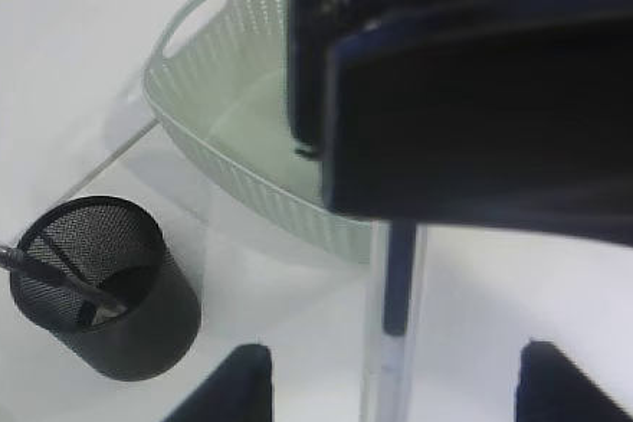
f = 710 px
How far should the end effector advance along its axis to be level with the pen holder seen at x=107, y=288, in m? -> 0.328 meters in the pointing direction.
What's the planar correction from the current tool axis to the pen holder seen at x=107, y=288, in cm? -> You'd move 19.1 centimeters left and 15.2 centimeters down.
